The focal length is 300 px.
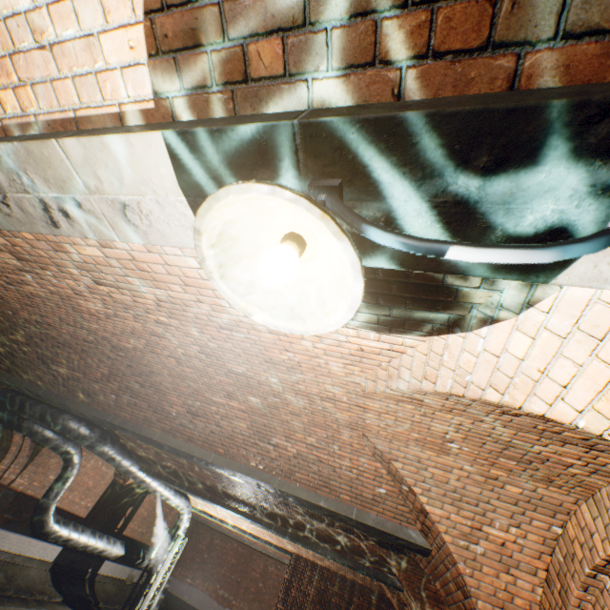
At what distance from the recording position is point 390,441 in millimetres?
3326

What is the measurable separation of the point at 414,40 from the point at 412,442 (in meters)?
3.31

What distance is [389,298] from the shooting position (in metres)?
1.68

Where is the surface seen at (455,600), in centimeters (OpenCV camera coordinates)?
(193, 380, 392)

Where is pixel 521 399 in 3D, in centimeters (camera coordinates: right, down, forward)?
(111, 49, 157)

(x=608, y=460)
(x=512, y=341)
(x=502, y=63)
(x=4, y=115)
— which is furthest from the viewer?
(x=608, y=460)

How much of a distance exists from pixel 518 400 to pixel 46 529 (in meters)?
14.0

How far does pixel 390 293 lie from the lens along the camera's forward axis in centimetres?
163

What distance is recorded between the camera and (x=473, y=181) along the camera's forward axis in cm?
94

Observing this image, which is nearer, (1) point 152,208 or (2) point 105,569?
(1) point 152,208

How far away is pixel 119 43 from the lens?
4.09 ft

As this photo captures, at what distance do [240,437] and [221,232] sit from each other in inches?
178

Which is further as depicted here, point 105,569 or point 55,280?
point 105,569

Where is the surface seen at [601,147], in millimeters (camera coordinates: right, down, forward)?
(764, -406, 785)

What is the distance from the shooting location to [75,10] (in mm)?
1248

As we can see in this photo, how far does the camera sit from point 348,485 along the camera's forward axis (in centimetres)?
425

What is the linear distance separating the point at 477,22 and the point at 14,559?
18288 millimetres

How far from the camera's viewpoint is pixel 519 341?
1.42 meters

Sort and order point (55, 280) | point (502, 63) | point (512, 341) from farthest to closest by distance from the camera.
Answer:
point (55, 280)
point (512, 341)
point (502, 63)

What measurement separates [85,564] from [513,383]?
2034 centimetres

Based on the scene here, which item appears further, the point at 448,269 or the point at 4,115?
the point at 4,115

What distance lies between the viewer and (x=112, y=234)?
5.91 feet

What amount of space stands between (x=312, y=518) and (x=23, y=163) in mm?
8618
